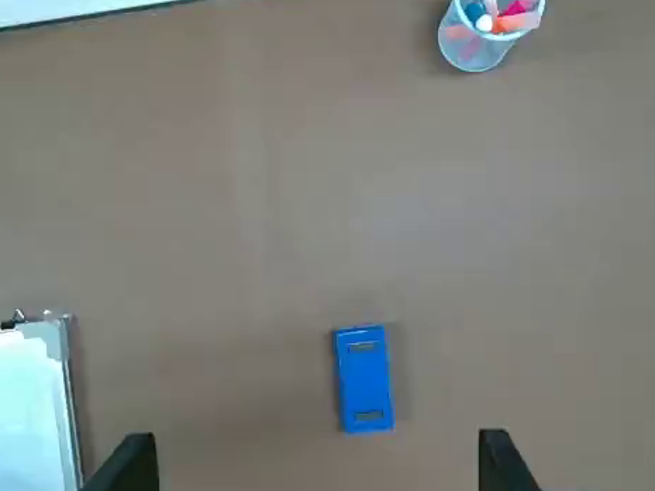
Operator: width of the blue eraser at <361, 346>?
Robot: It measures about 2.1 inches.
Operator: How long would the blue eraser at <361, 346> be if I held it up to a ruler?
Robot: Roughly 4.3 inches at its longest.
Operator: If I'm looking through this camera, how far away is the blue eraser at <361, 346>?
Robot: Around 22.4 inches.
